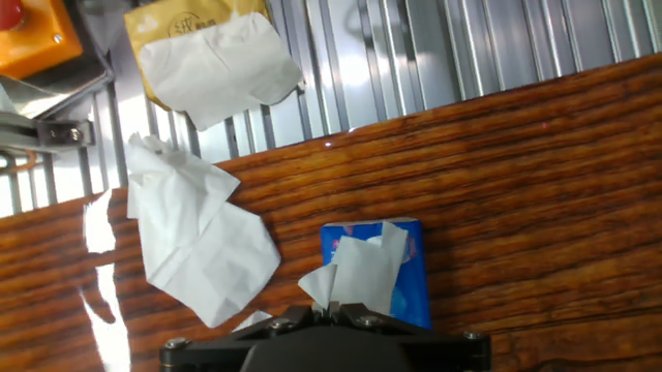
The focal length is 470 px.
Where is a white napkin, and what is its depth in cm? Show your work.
Position in the image: (219, 70)
Edge pixels: (156, 94), (284, 45)
Apparent size = sqrt((284 - 156)^2 + (94 - 45)^2) = 137 px
Real size: about 12.8 cm
Distance from the camera = focal length * real size / apparent size = 470 * 12.8 / 137 = 43.9 cm
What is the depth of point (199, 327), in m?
0.47
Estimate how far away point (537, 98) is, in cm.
46.9
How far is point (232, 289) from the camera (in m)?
0.46
